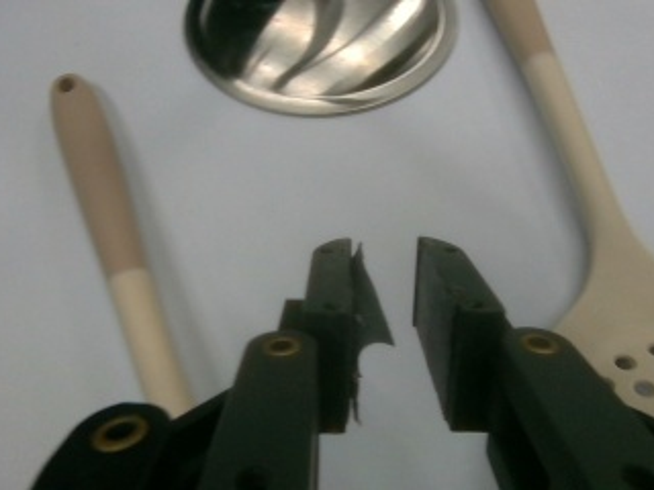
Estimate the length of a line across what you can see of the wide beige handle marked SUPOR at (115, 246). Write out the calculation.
Actual span ~ 1.7 cm
Opposite edges: (98, 253), (140, 238)
Span in pixels = sqrt((140 - 98)**2 + (253 - 238)**2) = 45 px
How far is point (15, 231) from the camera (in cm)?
19.0
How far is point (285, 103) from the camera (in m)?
0.21
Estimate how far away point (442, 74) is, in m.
0.23
